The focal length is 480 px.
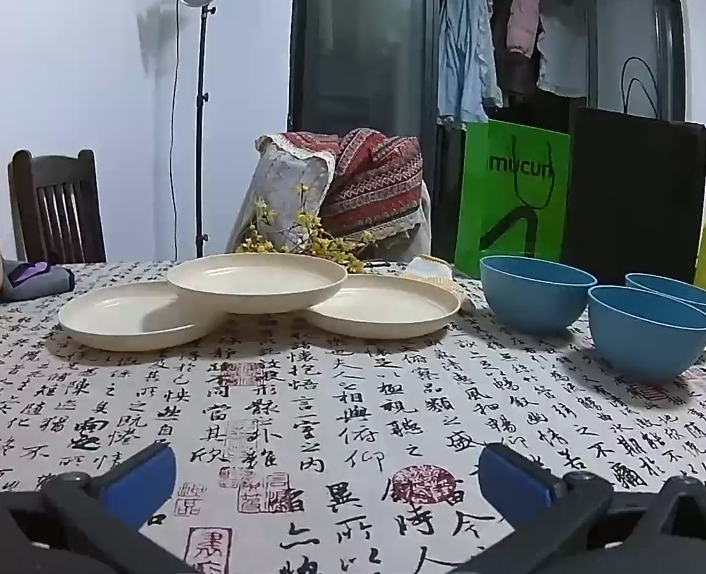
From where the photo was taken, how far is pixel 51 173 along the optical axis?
0.941m

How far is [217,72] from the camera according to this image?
73.60 inches

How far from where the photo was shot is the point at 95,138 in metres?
1.253

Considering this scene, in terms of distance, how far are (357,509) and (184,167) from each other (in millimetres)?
1926

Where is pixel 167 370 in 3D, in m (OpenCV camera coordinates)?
(-0.169, 0.074, 0.405)

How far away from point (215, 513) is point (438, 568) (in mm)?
125

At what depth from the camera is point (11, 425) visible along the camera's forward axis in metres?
0.287

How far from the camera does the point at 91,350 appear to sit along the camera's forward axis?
0.436 metres

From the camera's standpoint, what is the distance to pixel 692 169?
0.658m

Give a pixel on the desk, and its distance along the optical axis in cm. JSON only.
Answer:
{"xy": [333, 416], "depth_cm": 34.6}

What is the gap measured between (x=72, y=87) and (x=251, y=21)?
111.9 centimetres

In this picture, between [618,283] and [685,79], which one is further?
[685,79]

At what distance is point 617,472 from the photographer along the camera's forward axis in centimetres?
27.8

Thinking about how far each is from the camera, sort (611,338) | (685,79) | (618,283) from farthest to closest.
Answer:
1. (685,79)
2. (618,283)
3. (611,338)

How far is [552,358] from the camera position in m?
0.470

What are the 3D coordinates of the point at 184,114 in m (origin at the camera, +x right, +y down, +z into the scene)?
(-0.709, -0.753, 1.869)

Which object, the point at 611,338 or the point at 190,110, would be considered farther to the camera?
the point at 190,110

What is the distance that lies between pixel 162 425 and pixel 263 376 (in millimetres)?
110

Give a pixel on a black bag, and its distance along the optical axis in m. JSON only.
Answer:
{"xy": [635, 199], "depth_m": 0.732}
